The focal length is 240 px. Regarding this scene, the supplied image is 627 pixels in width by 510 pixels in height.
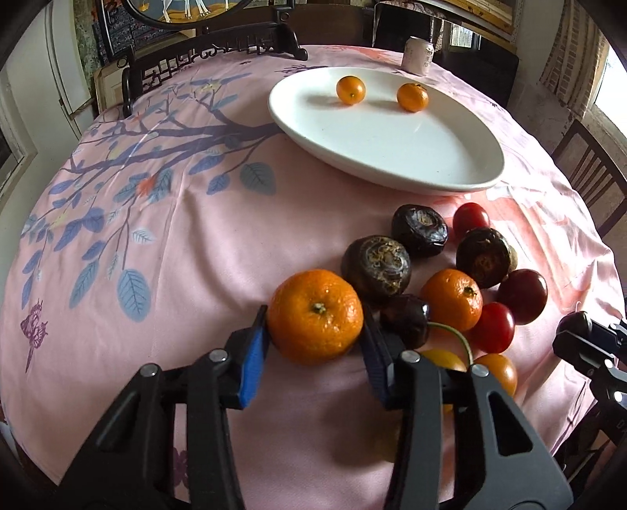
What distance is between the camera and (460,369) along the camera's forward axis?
8.6 cm

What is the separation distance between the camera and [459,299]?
10.5 centimetres

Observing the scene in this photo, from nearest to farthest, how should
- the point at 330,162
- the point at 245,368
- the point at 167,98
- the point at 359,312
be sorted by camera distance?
1. the point at 245,368
2. the point at 359,312
3. the point at 330,162
4. the point at 167,98

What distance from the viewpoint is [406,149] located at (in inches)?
8.11

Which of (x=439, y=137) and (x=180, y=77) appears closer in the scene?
(x=439, y=137)

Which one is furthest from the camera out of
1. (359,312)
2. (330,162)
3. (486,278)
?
(330,162)

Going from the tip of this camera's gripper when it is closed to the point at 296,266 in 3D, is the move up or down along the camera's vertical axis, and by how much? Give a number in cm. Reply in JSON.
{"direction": "up", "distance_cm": 2.4}

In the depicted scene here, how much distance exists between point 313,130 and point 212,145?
100mm

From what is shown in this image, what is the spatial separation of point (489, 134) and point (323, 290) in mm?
275

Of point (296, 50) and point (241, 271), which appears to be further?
point (296, 50)

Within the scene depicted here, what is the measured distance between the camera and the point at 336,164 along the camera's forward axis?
6.40 inches

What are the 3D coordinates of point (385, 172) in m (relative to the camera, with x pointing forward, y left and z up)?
(0.141, -0.045, 0.048)

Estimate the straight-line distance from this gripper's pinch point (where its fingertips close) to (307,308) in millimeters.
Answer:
35

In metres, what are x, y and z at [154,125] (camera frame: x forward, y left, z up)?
(0.249, 0.220, 0.171)

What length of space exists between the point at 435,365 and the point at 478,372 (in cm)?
1.8

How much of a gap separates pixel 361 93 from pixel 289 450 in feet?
1.05

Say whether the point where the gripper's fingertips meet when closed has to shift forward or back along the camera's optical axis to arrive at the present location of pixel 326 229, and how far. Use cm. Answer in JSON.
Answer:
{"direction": "forward", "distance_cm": 2.8}

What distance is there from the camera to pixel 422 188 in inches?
5.71

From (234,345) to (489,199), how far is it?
24.3cm

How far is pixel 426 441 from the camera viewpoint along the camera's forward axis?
0.04 meters

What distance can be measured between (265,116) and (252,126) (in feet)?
0.08

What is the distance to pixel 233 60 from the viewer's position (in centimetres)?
40.7

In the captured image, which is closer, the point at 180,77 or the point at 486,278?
the point at 486,278

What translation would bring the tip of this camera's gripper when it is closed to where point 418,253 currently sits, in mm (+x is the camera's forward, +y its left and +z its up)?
(6, -64, 32)

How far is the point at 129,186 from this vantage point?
0.18m

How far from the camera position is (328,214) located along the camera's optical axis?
0.17 m

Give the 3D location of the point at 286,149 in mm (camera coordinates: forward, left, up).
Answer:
(202, 24, 89)
